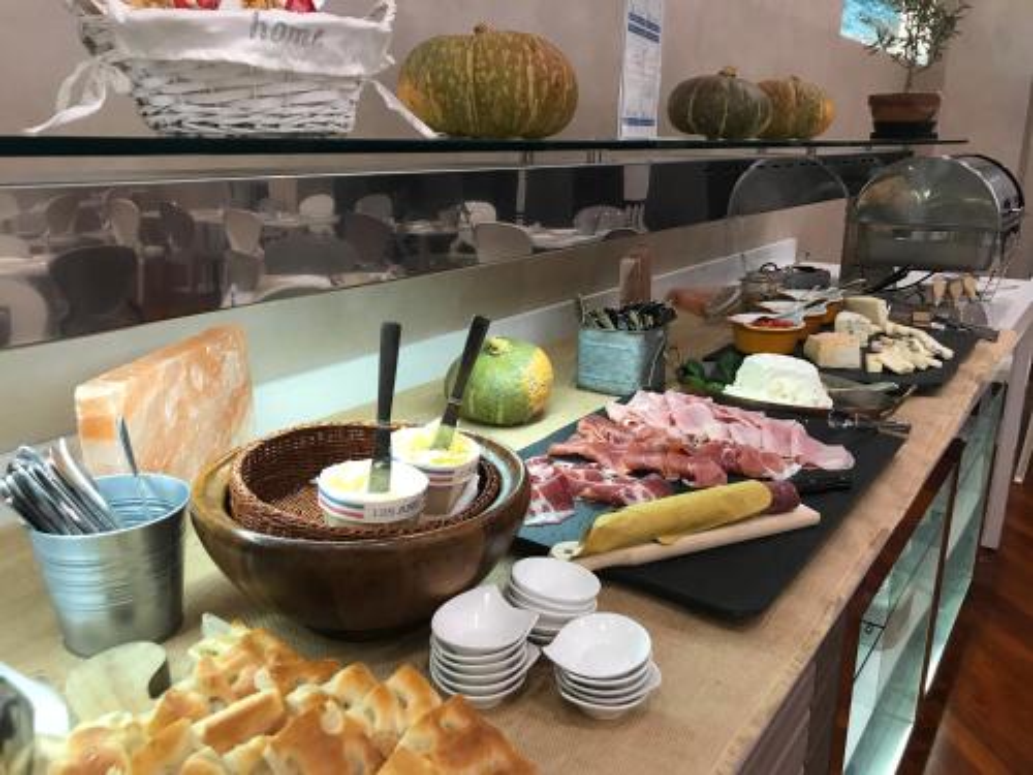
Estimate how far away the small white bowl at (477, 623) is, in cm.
71.1
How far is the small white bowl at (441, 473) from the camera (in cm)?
79.0
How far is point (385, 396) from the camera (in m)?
0.775
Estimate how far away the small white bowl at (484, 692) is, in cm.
68.0
